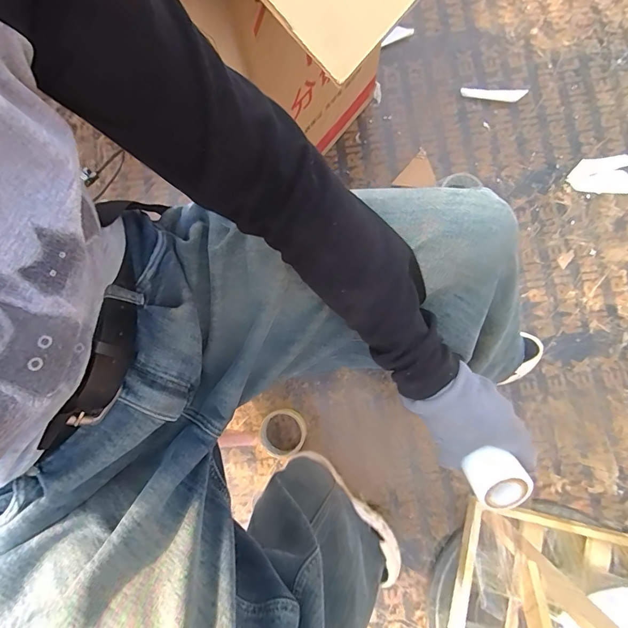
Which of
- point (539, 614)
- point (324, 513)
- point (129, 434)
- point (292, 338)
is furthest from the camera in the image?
point (324, 513)

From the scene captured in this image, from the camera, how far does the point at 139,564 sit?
1.159 ft

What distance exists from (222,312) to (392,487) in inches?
21.37

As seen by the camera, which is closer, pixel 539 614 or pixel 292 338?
pixel 292 338

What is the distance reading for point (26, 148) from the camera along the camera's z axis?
196mm

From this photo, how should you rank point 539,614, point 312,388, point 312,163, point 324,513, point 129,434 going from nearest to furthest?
point 312,163 < point 129,434 < point 539,614 < point 324,513 < point 312,388

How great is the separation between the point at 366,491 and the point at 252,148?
69.0cm

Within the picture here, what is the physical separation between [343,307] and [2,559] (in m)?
0.372

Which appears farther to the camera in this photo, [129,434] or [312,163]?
[129,434]

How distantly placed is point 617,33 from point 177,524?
49.86 inches

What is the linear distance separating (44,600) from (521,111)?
108.1 cm

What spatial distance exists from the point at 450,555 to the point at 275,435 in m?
0.386

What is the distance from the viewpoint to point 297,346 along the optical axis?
41.1cm

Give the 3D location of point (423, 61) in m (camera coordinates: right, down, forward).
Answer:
(0.241, -0.556, 0.890)

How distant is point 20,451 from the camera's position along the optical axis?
0.984 feet

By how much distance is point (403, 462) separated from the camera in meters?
0.773

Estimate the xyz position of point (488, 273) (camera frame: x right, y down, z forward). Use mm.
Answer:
(158, -37, 366)

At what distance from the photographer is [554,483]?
756 millimetres

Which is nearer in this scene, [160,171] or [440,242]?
[160,171]

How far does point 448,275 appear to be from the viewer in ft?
1.215

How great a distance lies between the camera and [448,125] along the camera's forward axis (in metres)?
0.872

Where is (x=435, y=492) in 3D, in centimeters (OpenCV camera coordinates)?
(22.9, 33.6, 76.1)

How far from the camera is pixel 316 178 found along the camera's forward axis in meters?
0.302
